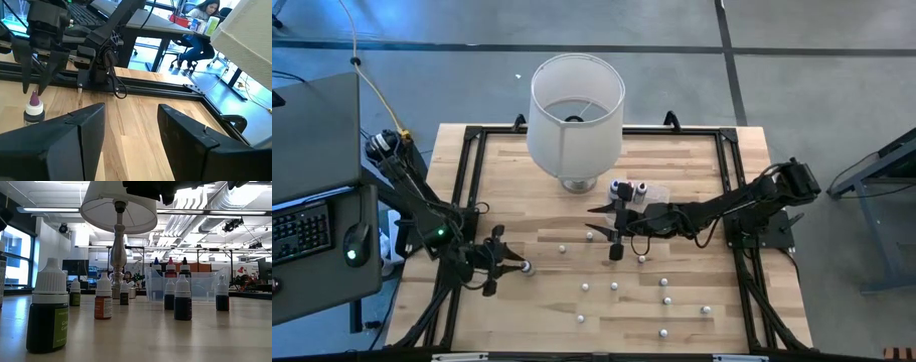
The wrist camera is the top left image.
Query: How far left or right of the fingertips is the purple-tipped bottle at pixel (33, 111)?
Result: Left: 14.6 centimetres.
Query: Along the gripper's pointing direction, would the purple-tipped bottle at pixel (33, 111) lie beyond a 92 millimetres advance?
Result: Yes.
